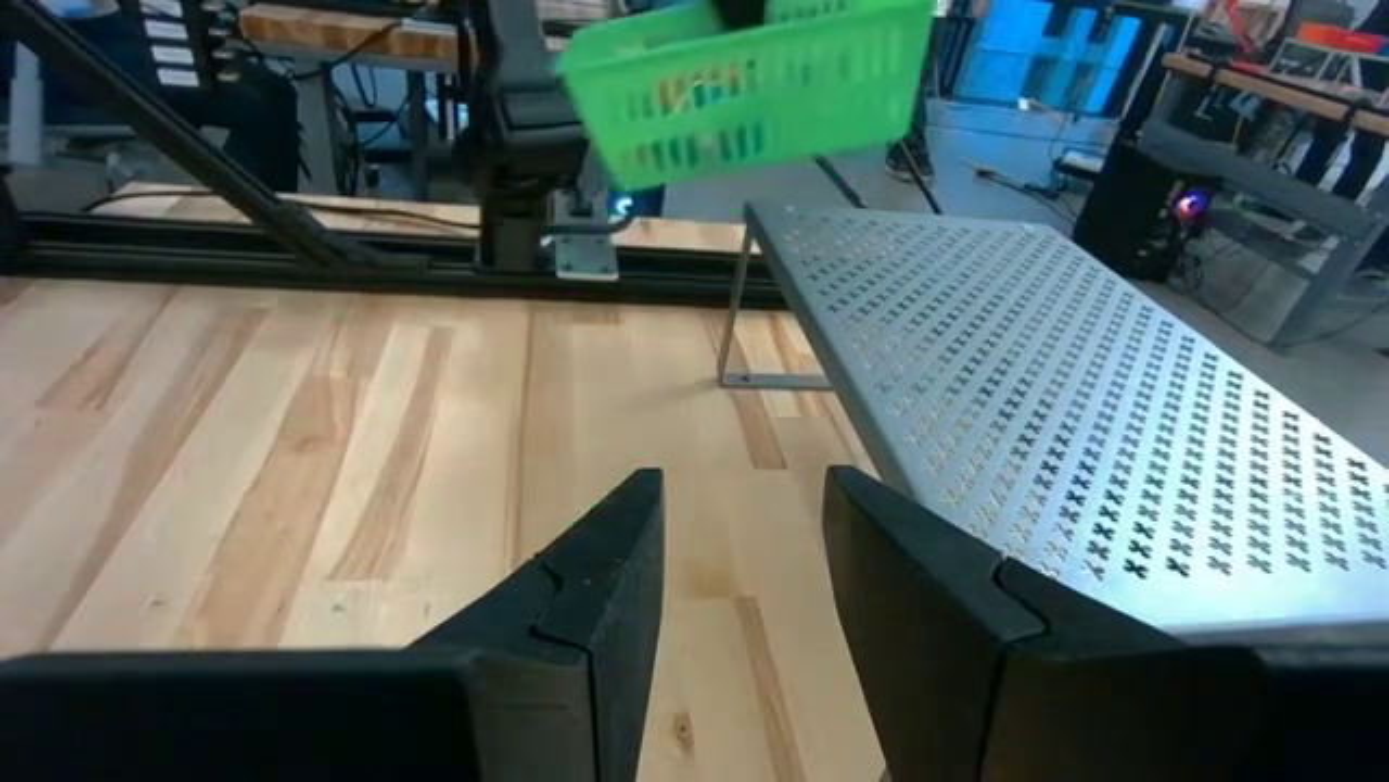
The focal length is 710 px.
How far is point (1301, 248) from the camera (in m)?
2.621
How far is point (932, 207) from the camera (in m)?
3.365
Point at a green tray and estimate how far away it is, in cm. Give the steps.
Position in the image: (706, 101)
Edges: (579, 112), (923, 49)
Span in the image = √((923 - 579)² + (112 - 49)²) = 350 px
True span ≈ 13.7 cm
Depth = focal length · true span / span in the image = 710 · 13.7 / 350 = 27.8 cm
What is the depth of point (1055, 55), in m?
4.350
